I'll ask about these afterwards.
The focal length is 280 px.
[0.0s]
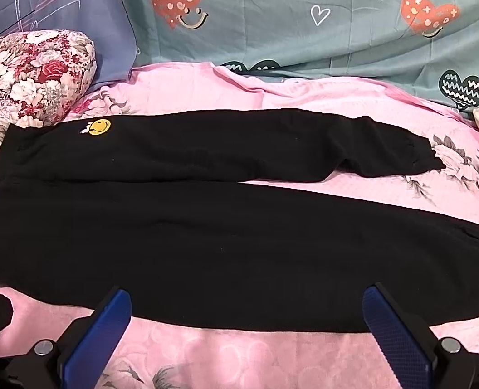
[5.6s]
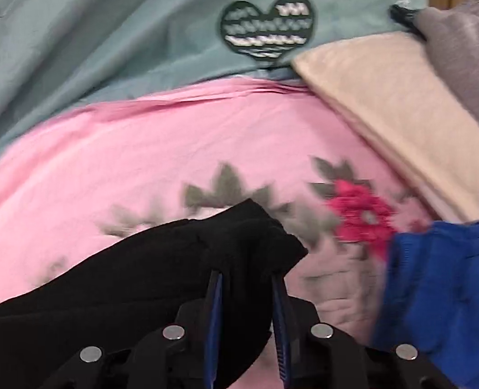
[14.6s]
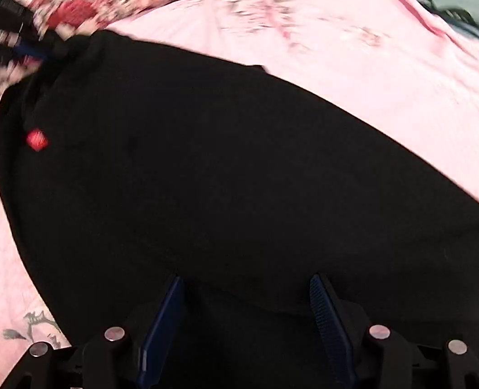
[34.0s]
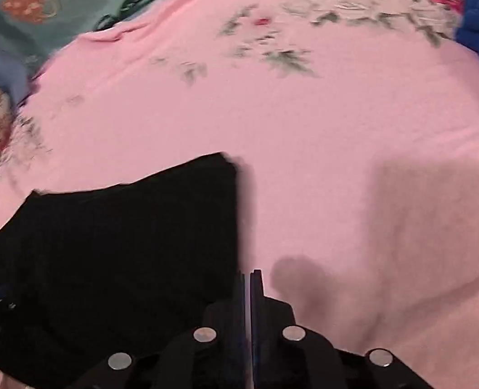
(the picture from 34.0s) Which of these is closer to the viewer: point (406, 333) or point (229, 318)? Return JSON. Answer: {"result": "point (229, 318)"}
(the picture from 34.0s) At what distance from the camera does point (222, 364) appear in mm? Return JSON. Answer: {"result_mm": 69}
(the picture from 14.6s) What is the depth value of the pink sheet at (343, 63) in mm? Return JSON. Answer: {"result_mm": 255}
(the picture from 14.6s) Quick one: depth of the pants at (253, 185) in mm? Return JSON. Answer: {"result_mm": 159}
